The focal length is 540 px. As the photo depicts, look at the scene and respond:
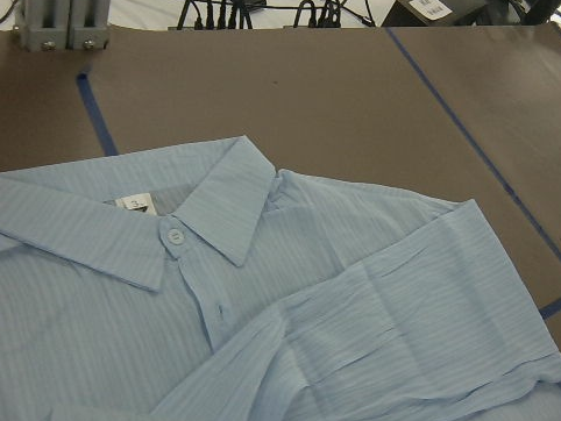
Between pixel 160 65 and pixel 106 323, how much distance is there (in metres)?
0.259

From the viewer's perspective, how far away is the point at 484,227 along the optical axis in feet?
1.725

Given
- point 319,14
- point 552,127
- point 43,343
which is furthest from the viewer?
point 319,14

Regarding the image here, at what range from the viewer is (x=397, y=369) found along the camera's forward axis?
39.9 centimetres

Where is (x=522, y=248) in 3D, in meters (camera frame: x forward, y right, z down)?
(0.541, 0.248, 0.039)

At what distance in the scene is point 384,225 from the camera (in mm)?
489

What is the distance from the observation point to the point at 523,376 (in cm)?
42.8

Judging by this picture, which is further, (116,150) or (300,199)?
(300,199)

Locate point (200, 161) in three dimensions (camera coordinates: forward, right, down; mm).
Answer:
(458, -66, -41)

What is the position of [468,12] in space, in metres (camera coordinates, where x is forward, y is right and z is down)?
(0.911, 0.320, -0.338)

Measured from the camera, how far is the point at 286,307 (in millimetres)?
399

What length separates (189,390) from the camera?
337 millimetres

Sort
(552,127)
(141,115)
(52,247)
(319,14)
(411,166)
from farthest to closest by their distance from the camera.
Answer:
1. (319,14)
2. (552,127)
3. (411,166)
4. (141,115)
5. (52,247)

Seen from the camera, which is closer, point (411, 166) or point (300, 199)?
point (300, 199)

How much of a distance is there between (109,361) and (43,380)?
0.122 feet

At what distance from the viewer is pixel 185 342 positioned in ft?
1.177

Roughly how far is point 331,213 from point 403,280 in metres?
0.085

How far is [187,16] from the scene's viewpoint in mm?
699

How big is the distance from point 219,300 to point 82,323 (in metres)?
0.090

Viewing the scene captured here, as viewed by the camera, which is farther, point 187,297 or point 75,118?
point 75,118

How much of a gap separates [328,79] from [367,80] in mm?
53

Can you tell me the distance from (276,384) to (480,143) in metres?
0.407

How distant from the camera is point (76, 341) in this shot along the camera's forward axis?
33.6 cm
